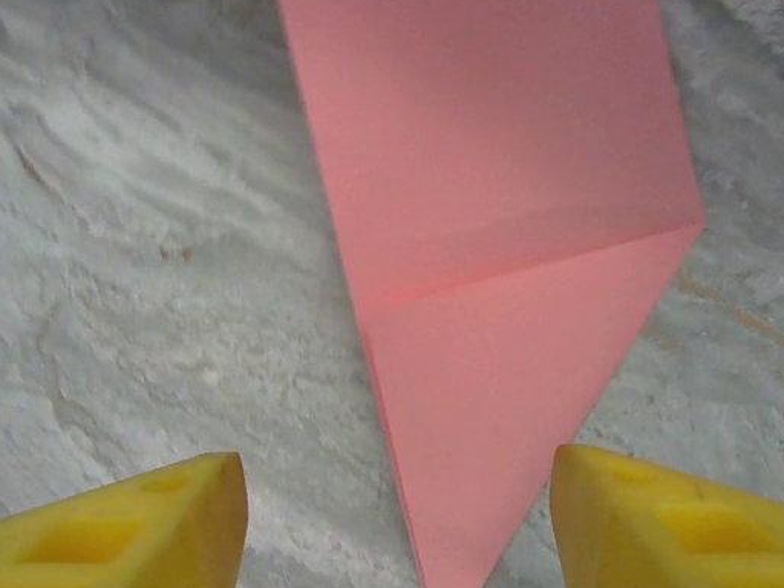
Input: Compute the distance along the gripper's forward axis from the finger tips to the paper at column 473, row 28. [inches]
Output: 3.7
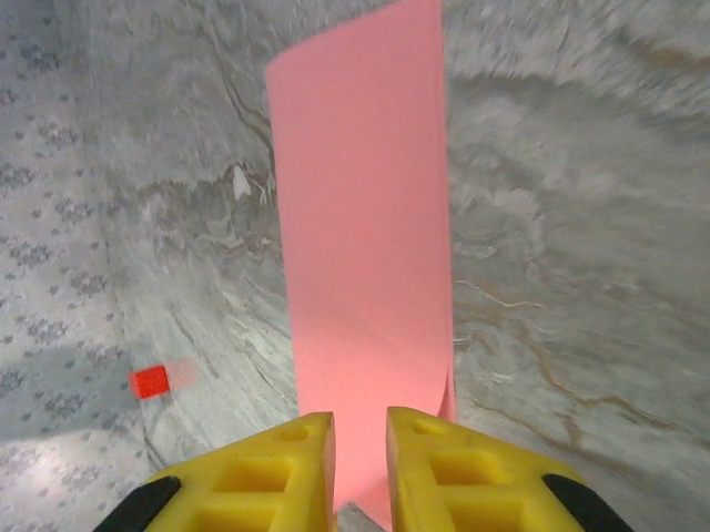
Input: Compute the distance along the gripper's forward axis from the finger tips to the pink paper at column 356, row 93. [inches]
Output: 3.5
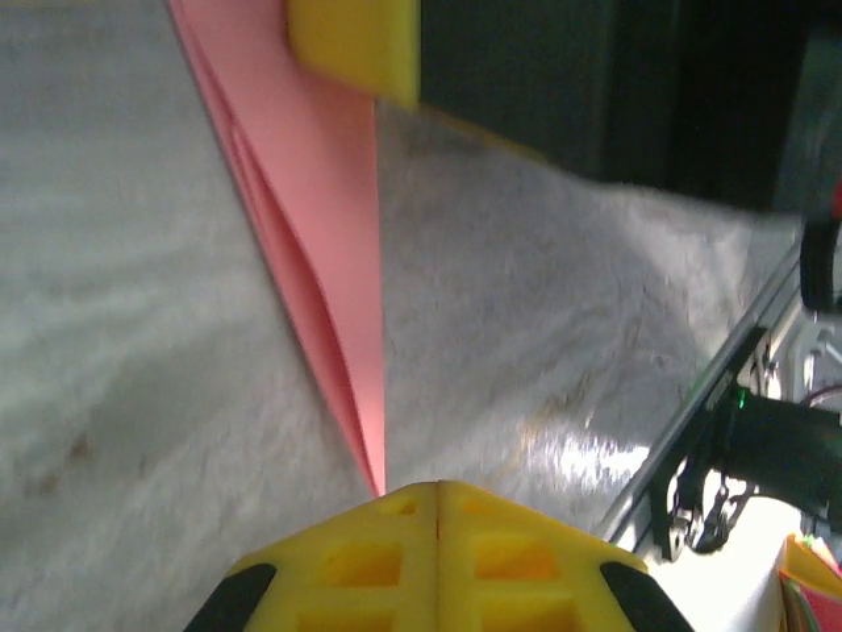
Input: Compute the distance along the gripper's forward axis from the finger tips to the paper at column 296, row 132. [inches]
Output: 2.0
